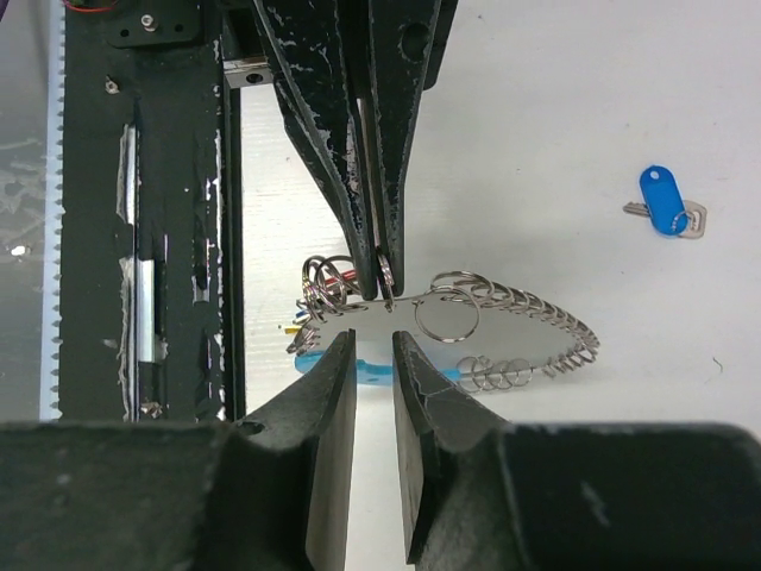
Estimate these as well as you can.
If the image gets a direction arrow showing which way the gripper must move to reach the silver key at [696, 211], does it point left or right? Right.
Drag the blue tag at [670, 219] horizontally toward the nearest side edge of the frame. Which of its sides is at the back, right or left? Left.
If a tool sits on the right side of the silver key at [696, 211] in the camera's view and pushes it sideways, will the silver key at [696, 211] move away from the gripper? No.
If the gripper's shell got scuffed by the blue tag at [670, 219], which side, right or left in the camera's view, would the scuff least likely be on? Left.
